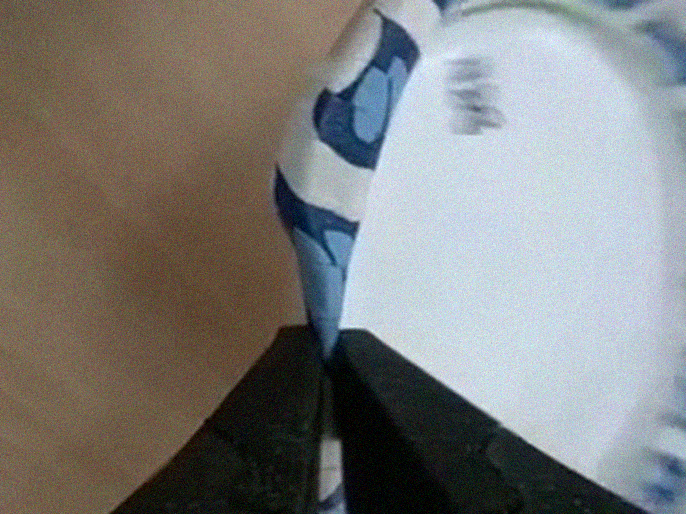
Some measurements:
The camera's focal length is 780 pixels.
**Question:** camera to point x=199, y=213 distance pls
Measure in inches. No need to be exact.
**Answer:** 7 inches

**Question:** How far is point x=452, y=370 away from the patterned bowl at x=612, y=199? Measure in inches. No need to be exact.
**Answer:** 2 inches

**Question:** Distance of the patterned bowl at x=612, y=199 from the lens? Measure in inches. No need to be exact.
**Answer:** 7 inches

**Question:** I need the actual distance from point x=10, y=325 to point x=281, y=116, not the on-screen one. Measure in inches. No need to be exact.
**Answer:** 4 inches

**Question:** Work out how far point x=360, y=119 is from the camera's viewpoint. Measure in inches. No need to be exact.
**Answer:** 4 inches

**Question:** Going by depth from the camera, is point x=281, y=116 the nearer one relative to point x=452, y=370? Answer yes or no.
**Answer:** No

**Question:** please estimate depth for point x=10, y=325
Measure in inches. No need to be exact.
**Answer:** 6 inches

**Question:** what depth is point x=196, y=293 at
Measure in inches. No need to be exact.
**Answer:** 7 inches

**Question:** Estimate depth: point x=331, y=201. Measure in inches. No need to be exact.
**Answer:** 4 inches

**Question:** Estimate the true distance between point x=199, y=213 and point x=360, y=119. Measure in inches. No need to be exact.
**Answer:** 3 inches

